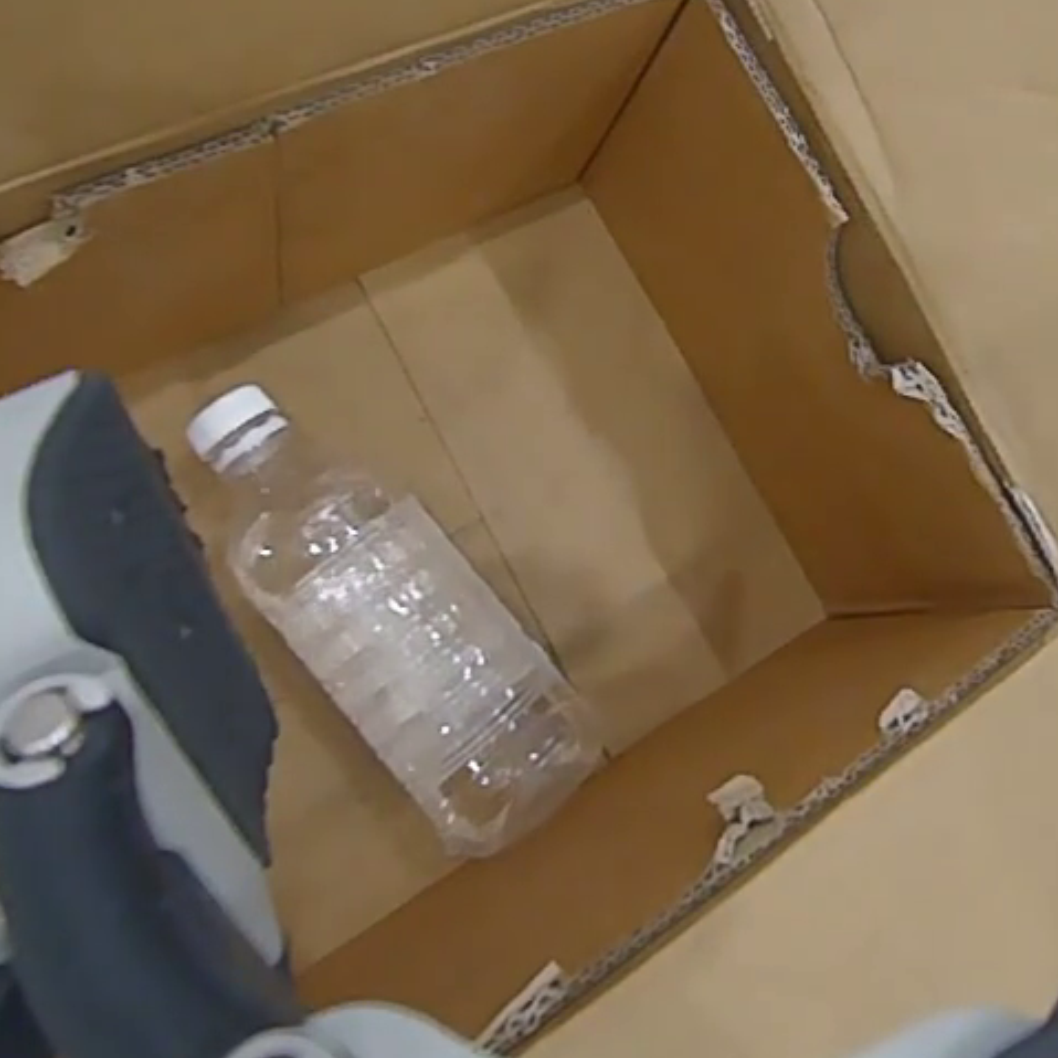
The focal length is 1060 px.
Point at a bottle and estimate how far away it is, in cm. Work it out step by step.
Location: (440, 679)
Edges: (307, 666), (454, 548)
Span in pixels = sqrt((454 - 307)^2 + (666 - 548)^2) = 189 px
Physical span: about 6.5 cm
Depth = focal length * physical span / span in pixels = 1060 * 6.5 / 189 = 36.5 cm
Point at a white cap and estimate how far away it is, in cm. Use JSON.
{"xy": [244, 403], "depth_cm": 36.6}
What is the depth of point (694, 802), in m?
0.332
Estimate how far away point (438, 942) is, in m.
0.331
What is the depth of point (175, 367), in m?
0.395
